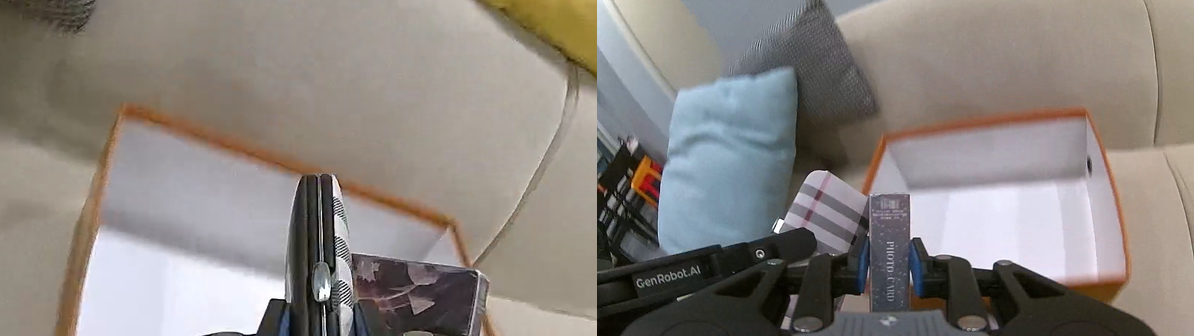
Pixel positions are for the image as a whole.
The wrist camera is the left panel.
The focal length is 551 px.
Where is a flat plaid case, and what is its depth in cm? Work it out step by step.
Position in the image: (326, 317)
Opposite edges: (290, 319), (354, 319)
Size in the image = 354 - 290 = 64 px
Physical size ≈ 1.5 cm
Distance from the camera = focal length * physical size / size in the image = 551 * 1.5 / 64 = 12.9 cm
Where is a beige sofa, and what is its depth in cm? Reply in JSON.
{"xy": [290, 0], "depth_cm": 44.9}
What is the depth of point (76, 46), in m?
0.41
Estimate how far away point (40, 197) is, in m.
0.39
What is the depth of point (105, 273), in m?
0.35
